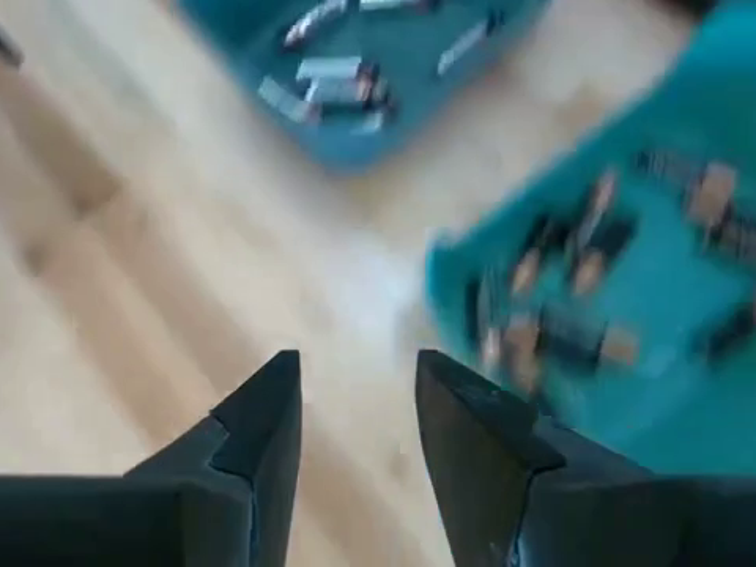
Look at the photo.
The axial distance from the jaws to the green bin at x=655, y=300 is 150 millimeters.
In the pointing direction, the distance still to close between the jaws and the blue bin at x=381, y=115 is 222 millimeters.
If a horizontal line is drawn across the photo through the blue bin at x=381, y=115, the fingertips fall below it.
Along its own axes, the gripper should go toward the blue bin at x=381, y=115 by 34 millimeters to the right and 45 millimeters up.
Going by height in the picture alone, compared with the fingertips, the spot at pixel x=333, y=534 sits lower.
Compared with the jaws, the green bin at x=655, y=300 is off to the right.
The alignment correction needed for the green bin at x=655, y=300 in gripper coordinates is 170 millimeters to the right and 42 millimeters down.
